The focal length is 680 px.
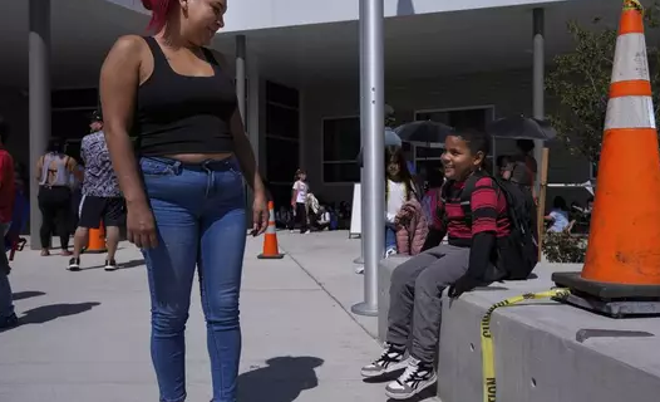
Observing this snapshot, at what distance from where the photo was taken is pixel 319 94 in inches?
832

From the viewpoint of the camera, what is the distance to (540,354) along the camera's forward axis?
2.47 metres

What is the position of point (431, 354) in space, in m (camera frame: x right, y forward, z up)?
(0.52, 3.51, -0.79)

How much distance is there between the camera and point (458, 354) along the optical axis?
3.30 metres

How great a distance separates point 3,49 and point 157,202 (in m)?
16.2

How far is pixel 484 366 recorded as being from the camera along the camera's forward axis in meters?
2.91

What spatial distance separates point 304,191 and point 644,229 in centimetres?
1329

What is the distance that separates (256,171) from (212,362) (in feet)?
2.99

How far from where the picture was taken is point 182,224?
112 inches

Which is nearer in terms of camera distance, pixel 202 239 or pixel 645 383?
pixel 645 383

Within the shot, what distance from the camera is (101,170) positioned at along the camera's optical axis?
8372 mm

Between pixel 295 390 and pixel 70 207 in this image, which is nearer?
pixel 295 390

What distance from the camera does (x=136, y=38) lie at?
9.25ft

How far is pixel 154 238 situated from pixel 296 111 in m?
18.8

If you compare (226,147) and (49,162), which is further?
(49,162)

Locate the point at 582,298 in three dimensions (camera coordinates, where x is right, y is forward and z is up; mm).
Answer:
(1091, 2918, -420)

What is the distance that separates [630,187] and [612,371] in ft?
3.71

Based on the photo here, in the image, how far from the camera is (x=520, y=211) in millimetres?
3624

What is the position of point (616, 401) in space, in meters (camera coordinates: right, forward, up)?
(0.85, 2.01, -0.60)

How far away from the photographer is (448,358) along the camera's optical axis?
11.3 ft

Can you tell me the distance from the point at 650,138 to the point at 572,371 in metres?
1.25

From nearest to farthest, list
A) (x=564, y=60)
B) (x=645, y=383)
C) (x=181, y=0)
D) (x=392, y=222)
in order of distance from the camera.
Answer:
(x=645, y=383)
(x=181, y=0)
(x=392, y=222)
(x=564, y=60)

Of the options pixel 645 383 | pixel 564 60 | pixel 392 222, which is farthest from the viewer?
pixel 564 60
